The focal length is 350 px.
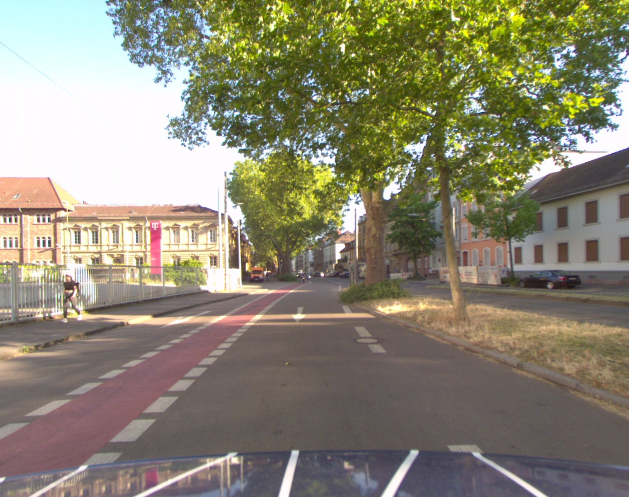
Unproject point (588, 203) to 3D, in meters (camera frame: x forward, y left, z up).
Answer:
(31.53, -22.99, 3.65)

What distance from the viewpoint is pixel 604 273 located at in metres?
29.9

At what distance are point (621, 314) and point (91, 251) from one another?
5784 centimetres

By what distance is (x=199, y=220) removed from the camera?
53034 millimetres

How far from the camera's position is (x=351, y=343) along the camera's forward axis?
7.91m

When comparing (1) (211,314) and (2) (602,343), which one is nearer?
(2) (602,343)

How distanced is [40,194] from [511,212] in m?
63.0

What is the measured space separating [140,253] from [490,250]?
48.0 meters

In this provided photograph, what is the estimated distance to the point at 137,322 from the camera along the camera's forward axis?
12278 millimetres

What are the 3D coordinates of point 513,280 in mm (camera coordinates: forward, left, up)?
(33405, -18146, -3037)

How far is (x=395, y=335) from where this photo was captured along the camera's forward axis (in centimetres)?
877

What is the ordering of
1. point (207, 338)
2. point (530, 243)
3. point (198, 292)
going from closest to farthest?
point (207, 338) < point (198, 292) < point (530, 243)

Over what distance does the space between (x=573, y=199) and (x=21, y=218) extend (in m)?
67.7

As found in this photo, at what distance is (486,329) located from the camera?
26.4 feet

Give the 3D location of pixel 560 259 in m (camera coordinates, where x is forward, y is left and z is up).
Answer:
(34.03, -22.65, -1.18)

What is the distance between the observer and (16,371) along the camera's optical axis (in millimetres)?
6303

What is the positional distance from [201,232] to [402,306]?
148 feet

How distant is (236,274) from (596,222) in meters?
31.1

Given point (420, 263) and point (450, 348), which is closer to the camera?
point (450, 348)

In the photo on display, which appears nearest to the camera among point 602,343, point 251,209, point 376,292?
point 602,343

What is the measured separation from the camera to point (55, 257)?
49.8m

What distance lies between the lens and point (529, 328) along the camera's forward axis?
7.92m

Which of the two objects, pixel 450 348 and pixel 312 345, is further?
pixel 312 345
